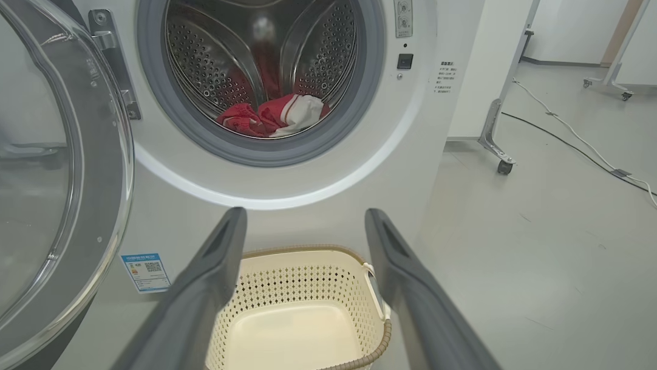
Operator: what depth is the surface at (x=71, y=138) at
Robot: 10.3 in
Operator: what depth is the surface at (x=0, y=175) at
Robot: 8.1 in
Operator: what depth is the surface at (x=614, y=318) at
Robot: 24.6 in
Operator: what depth is the surface at (x=6, y=36) at
Robot: 7.6 in
Operator: what depth is the surface at (x=579, y=326) at
Robot: 23.9 in
Operator: what depth is the surface at (x=545, y=237) at
Robot: 32.4 in
Operator: From this vantage point, how far off is the surface at (x=383, y=104)?
Robot: 17.6 in
Operator: Distance of the surface at (x=71, y=138) relative to the surface at (x=6, y=36)?
Robot: 3.8 in
